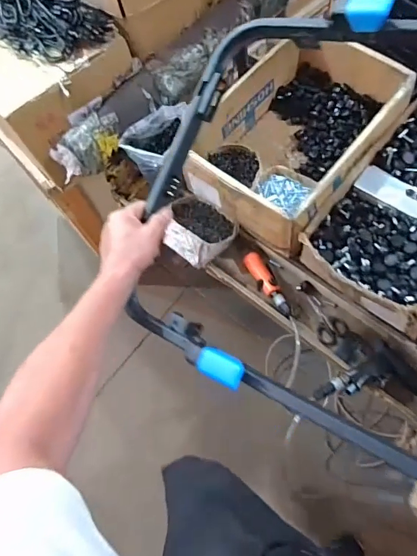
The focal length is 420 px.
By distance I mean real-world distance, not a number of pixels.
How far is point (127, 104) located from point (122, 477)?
3.526 ft

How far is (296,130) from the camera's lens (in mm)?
1131

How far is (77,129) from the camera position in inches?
39.26

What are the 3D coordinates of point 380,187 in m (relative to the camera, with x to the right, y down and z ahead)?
(0.408, -0.215, 0.955)

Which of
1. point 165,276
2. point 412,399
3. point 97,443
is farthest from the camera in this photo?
point 165,276

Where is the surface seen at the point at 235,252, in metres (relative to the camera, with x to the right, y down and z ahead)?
(0.073, -0.067, 1.101)

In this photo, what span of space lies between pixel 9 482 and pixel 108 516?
1092 millimetres

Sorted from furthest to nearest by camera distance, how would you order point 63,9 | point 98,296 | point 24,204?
point 24,204 > point 63,9 > point 98,296

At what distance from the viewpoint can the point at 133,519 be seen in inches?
52.31

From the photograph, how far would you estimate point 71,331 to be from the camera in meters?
0.517

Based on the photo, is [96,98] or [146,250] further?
[96,98]

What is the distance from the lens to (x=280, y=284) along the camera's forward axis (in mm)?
1012

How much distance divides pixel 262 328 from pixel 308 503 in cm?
59.8

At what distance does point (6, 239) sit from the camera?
7.368 ft

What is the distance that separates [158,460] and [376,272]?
93.2 centimetres

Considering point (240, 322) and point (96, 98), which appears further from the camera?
point (240, 322)

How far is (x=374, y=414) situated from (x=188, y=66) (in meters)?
1.241

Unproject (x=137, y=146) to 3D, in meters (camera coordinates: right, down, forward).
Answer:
(-0.179, -0.337, 1.077)

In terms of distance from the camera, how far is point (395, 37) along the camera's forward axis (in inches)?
61.24

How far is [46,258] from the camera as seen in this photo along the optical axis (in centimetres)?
188.5

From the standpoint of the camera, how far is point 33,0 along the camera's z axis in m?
1.014

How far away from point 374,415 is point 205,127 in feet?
3.601

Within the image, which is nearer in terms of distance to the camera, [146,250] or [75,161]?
[146,250]
